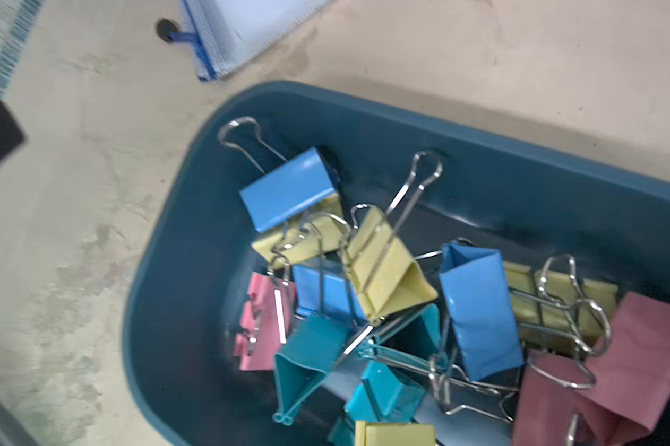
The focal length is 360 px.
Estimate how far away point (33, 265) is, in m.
0.313
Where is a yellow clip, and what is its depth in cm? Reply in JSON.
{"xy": [410, 439], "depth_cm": 9.3}
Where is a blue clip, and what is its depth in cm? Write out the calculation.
Position in the image: (474, 284)
Edge pixels: (449, 314), (509, 300)
Size in the image = √((509 − 449)² + (314 − 300)²) = 62 px
Physical size ≈ 2.5 cm
Depth = focal length × physical size ÷ size in the image = 360 × 2.5 ÷ 62 = 14.5 cm
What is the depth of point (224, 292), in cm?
22.3
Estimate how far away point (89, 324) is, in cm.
28.1
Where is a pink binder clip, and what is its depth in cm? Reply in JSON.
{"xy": [265, 322], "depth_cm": 20.3}
